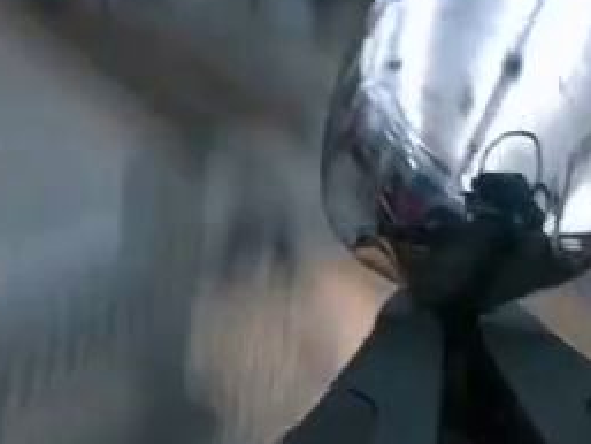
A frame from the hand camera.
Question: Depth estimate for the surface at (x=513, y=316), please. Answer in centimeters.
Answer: Approximately 9.5 centimeters

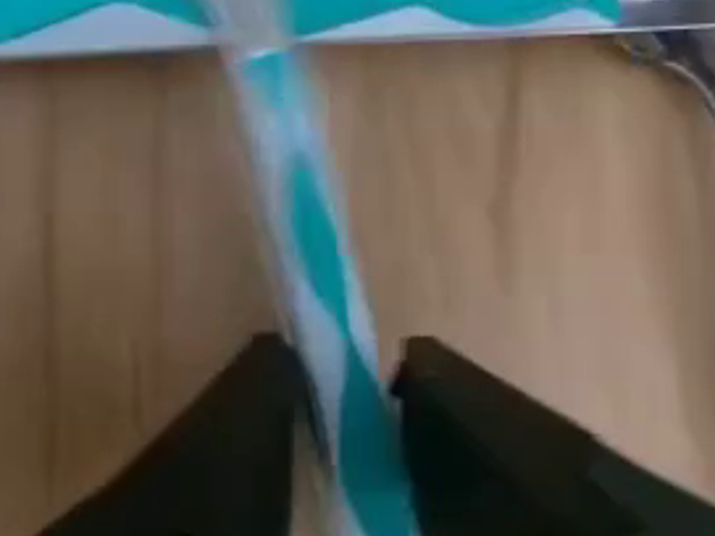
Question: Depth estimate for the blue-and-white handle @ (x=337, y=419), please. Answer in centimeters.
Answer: Approximately 9.4 centimeters

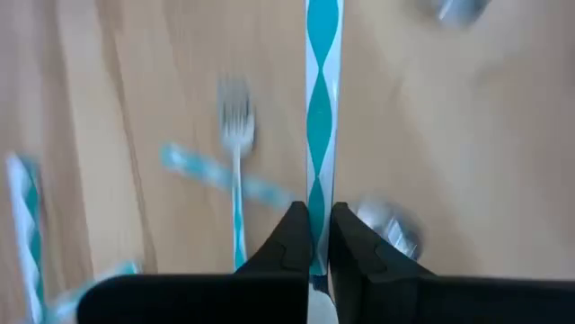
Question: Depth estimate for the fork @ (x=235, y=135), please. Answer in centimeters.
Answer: Approximately 19.8 centimeters

